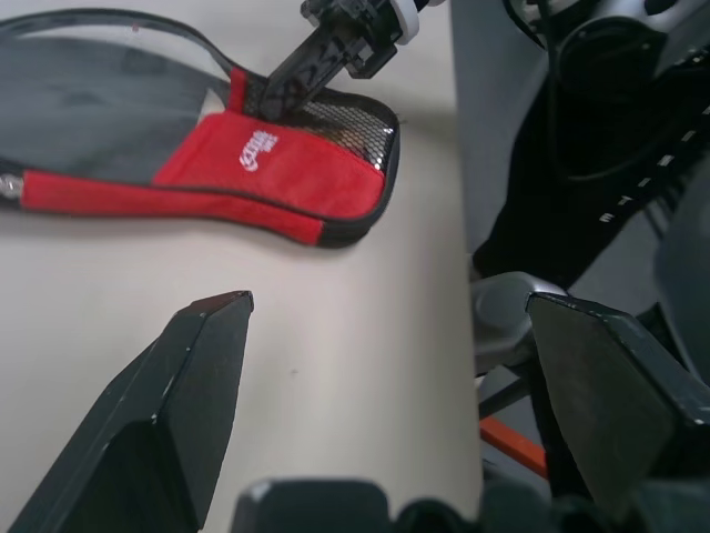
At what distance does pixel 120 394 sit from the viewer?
6.2 cm

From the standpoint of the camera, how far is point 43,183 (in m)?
0.21

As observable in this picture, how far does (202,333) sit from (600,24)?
31.7 centimetres

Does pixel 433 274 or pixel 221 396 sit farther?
pixel 433 274

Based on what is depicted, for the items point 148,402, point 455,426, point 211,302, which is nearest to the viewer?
point 148,402

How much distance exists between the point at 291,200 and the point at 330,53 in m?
0.10

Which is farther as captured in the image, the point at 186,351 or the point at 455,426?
the point at 455,426

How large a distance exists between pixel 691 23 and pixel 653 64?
0.03 metres

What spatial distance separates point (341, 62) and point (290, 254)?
0.13 metres

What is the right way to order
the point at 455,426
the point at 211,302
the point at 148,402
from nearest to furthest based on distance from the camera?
the point at 148,402 → the point at 211,302 → the point at 455,426

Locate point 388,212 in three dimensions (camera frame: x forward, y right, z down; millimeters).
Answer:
(286, 22, -38)

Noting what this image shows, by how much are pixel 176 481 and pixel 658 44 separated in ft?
1.15

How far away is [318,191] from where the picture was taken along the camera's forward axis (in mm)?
251

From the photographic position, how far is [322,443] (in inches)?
7.62

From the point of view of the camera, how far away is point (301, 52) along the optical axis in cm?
27.0

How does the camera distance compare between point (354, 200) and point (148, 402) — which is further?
point (354, 200)

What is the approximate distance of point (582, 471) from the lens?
78 mm

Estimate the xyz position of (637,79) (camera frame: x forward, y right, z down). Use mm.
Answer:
(290, 190, -130)

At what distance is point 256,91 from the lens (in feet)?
0.94

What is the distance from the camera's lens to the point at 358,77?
0.940 feet

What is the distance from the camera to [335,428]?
0.20 metres

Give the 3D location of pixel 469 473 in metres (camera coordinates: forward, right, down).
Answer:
(0.200, 0.052, 0.093)

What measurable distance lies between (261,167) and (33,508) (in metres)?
0.22
